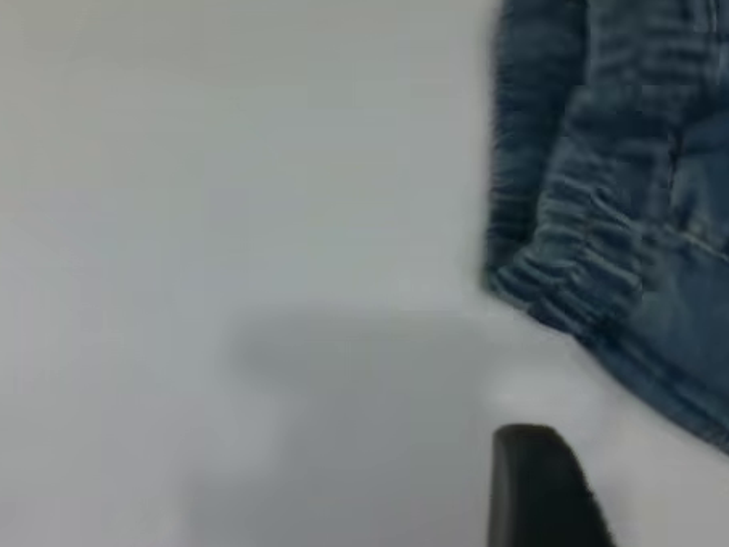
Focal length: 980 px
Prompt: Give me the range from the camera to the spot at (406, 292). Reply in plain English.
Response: The estimated depth of the spot at (406, 292) from the camera is 15.2 in.

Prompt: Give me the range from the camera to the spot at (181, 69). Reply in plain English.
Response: The estimated depth of the spot at (181, 69) from the camera is 15.5 in.

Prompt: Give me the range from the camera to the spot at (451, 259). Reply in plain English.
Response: The estimated depth of the spot at (451, 259) from the camera is 15.2 in.

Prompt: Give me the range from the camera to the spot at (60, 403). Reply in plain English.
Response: The estimated depth of the spot at (60, 403) from the camera is 14.9 in.

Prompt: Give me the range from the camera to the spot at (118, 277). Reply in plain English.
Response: The estimated depth of the spot at (118, 277) from the camera is 15.2 in.

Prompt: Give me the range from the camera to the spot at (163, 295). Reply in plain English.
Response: The estimated depth of the spot at (163, 295) from the camera is 15.1 in.

